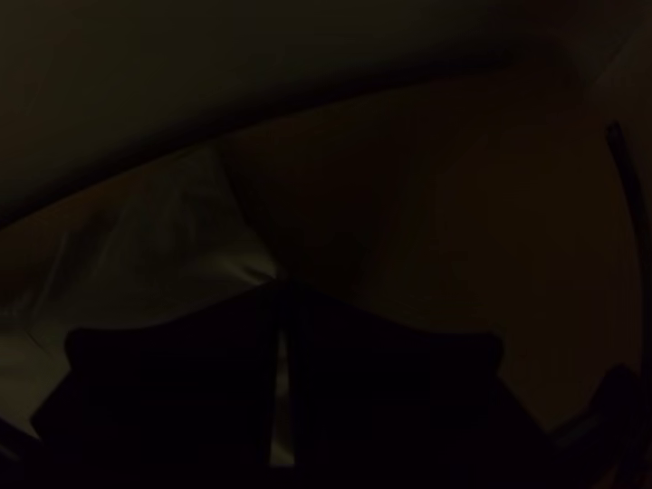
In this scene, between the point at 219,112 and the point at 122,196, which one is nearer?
the point at 122,196

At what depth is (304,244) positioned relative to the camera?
185mm

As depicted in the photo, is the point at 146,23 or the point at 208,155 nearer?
the point at 146,23

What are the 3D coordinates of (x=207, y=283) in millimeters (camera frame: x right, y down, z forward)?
(-64, 23, 161)

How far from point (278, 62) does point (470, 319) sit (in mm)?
211

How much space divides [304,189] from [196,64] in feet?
0.356

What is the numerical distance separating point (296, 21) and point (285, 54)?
3.0 centimetres

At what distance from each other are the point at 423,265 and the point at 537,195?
102 millimetres

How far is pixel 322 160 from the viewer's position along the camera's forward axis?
0.622 feet

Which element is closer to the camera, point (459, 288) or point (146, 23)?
point (146, 23)

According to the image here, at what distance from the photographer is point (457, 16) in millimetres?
174

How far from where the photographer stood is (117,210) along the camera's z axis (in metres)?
0.174

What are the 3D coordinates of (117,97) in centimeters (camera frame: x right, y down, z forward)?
(-14.1, -9.8, 15.9)

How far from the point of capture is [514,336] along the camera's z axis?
17.4cm

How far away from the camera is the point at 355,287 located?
0.181 meters

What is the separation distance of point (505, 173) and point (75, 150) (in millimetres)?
334

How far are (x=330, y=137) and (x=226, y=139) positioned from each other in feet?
0.228

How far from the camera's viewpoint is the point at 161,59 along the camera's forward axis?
0.145m

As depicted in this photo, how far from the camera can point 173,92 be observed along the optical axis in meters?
0.179

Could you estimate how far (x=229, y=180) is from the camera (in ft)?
0.598

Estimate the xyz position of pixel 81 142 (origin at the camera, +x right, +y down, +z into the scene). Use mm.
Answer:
(-196, -78, 184)
